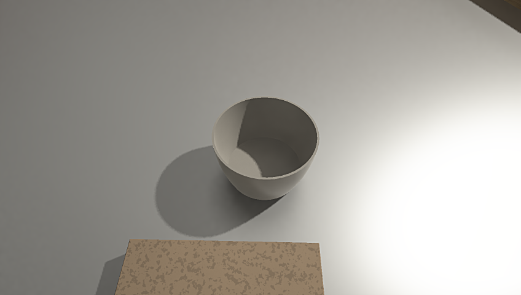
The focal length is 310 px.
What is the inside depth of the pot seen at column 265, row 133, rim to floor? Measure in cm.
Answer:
6.7 centimetres.
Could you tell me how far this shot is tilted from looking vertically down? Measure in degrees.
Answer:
37 deg.
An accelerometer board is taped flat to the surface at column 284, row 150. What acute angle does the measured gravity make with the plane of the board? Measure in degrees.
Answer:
90 deg.
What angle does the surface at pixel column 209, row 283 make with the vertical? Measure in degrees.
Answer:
90 deg.
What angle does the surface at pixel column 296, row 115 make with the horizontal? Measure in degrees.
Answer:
84 deg.
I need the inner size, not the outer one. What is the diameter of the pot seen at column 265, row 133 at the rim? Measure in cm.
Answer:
12.3 centimetres.
